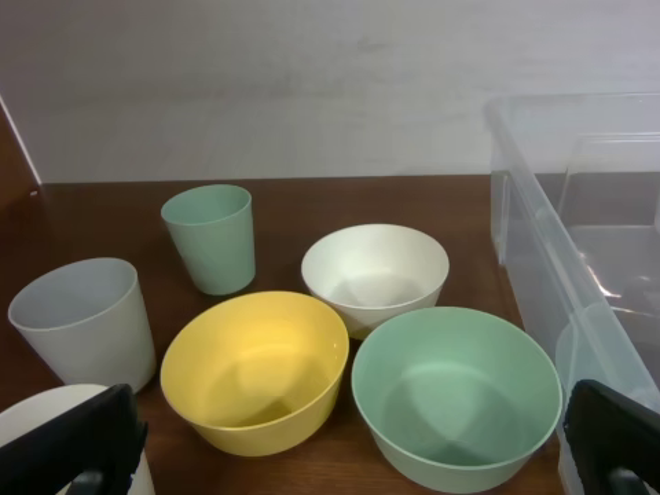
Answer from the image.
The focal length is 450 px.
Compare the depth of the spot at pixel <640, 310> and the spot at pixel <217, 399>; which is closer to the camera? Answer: the spot at pixel <217, 399>
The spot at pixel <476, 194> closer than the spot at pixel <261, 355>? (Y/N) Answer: N
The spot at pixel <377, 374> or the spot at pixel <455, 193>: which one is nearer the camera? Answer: the spot at pixel <377, 374>
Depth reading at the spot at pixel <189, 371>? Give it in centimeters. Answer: about 28.1 cm
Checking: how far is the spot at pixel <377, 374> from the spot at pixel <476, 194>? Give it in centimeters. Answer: about 34.0 cm
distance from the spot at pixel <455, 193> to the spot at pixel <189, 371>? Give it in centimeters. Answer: about 40.4 cm
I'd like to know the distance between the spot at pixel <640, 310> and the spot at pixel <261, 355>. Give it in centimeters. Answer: about 30.4 cm
